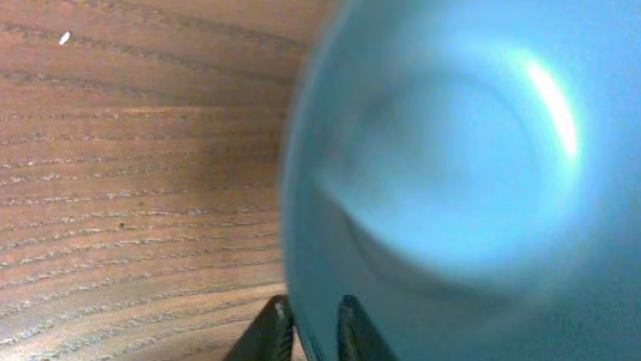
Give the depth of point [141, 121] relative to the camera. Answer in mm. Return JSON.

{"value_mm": 130}

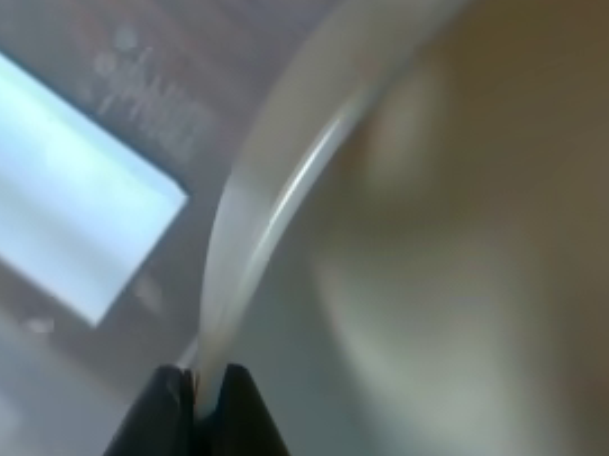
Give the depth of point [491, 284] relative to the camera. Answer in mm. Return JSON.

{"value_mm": 155}

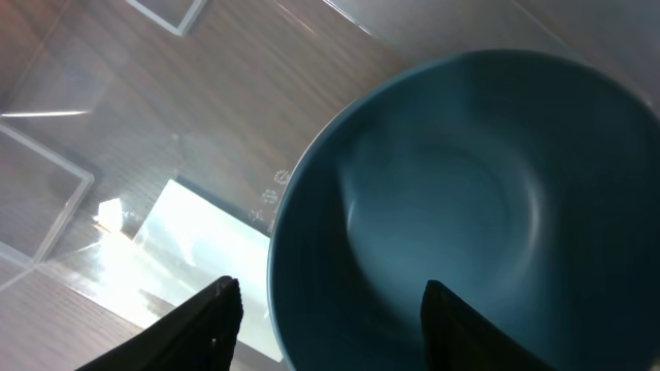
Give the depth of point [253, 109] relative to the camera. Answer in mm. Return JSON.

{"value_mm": 206}

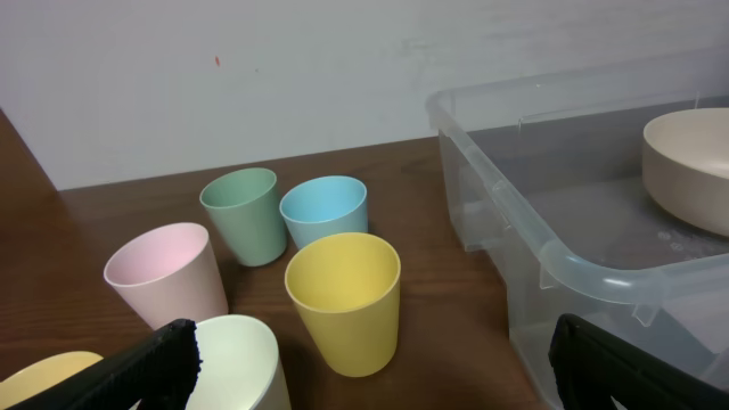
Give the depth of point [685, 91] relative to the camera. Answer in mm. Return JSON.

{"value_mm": 370}

